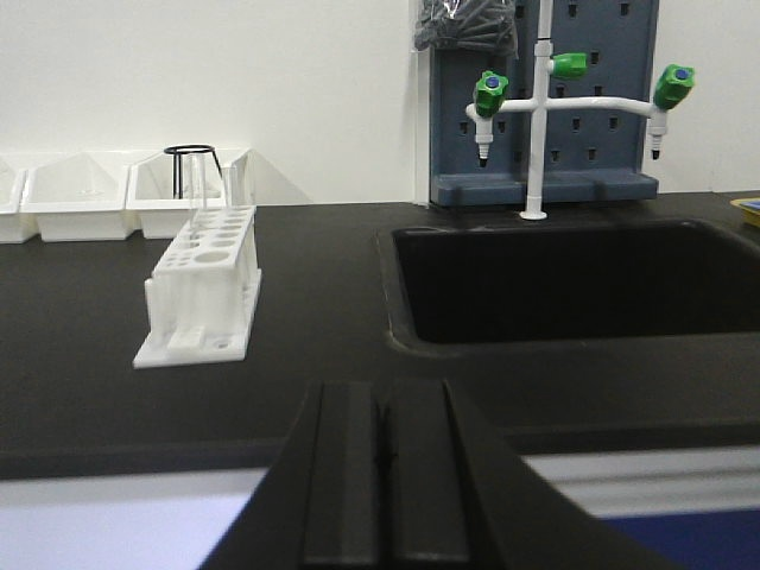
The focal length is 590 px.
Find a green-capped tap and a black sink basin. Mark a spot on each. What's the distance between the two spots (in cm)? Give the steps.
Green-capped tap: pixel (677, 82), depth ≈ 76.1 cm
Black sink basin: pixel (524, 284), depth ≈ 97.6 cm
Difference in the image plane ≈ 30.0 cm
Depth difference = 97.6 - 76.1 = 21.5 cm
Distance = sqrt(difference in the image plane^2 + depth difference^2) = sqrt(30.0^2 + 21.5^2) = 36.9 cm
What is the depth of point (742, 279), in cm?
83.1
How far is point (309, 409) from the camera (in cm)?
11.1
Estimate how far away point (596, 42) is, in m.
1.052
